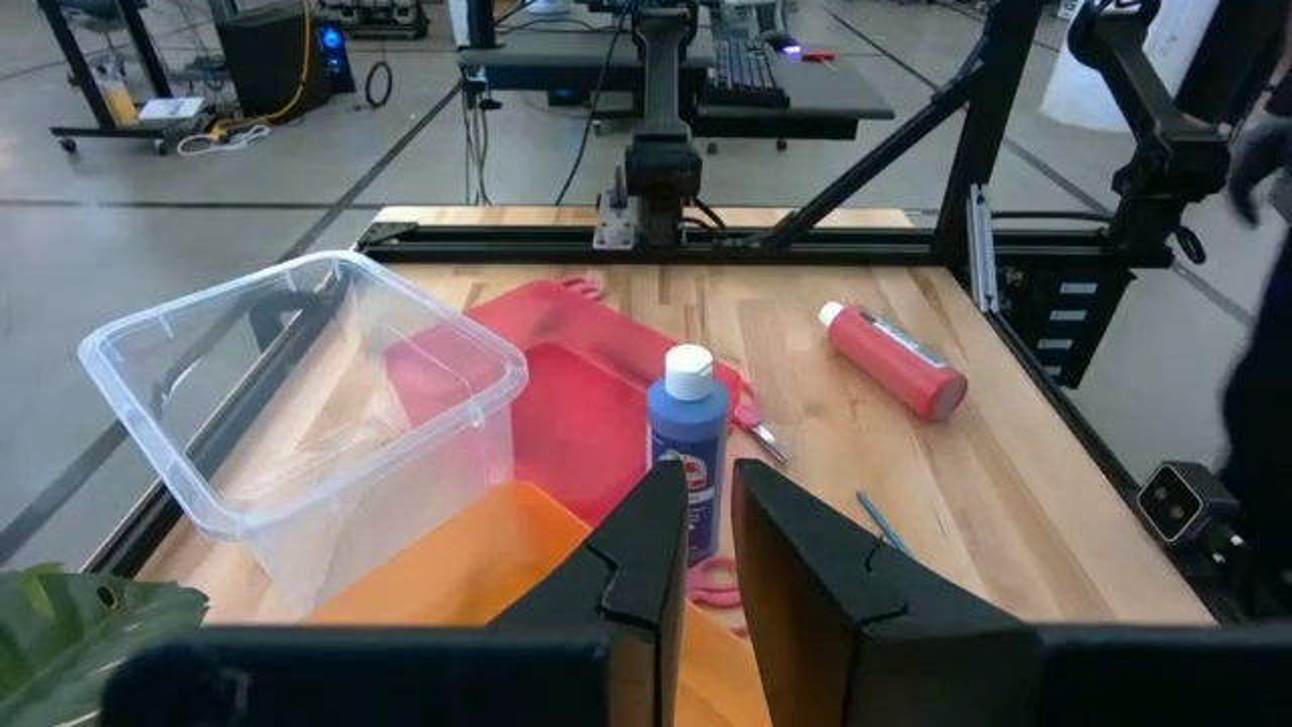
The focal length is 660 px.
Seen from the camera, the blue bottle near 689,396 lies at a depth of 37.5 centimeters.
To fit around the red paint bottle near 921,380, the fingers should spread 4.7 centimeters.
